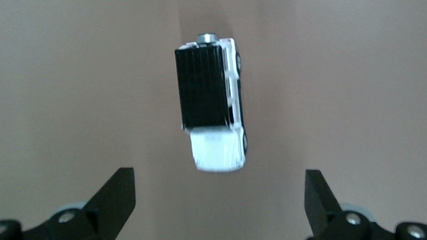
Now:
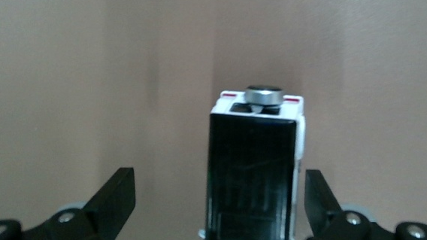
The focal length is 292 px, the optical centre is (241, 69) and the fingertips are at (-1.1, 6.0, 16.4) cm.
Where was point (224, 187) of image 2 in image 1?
[188, 90]
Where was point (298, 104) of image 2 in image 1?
[229, 42]
